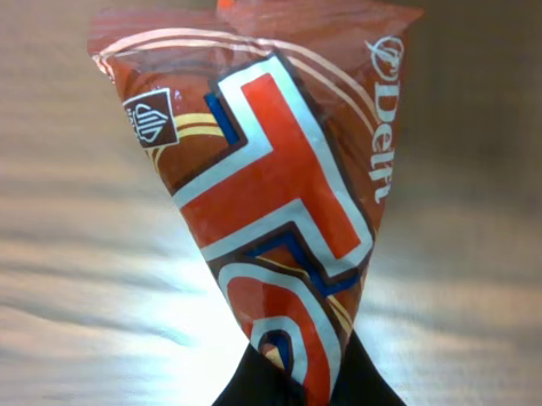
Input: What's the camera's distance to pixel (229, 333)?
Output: 5.3 inches
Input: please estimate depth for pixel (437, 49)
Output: 4.2 inches
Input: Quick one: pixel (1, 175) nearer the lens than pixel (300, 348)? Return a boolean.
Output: false
